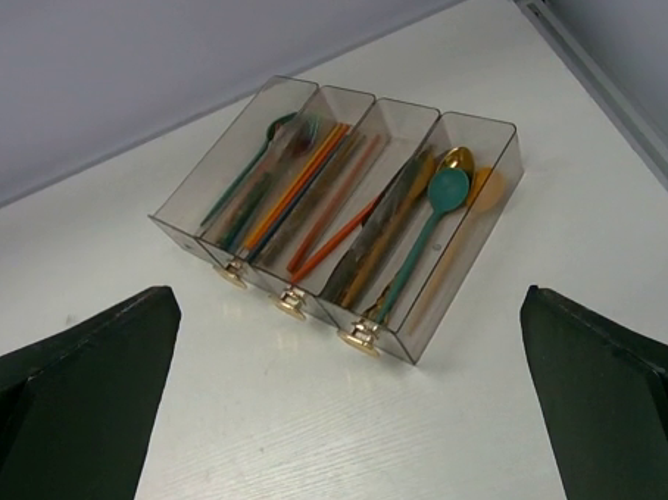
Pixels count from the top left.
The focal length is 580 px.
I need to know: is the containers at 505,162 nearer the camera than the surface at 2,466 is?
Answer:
No.
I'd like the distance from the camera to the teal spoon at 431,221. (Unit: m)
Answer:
Approximately 0.54 m.
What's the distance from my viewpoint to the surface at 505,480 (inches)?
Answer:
Approximately 16 in.
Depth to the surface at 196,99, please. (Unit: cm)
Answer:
Approximately 82 cm.
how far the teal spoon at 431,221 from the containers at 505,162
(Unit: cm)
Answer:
Approximately 9 cm.
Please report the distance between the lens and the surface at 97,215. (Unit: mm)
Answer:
Approximately 746 mm.
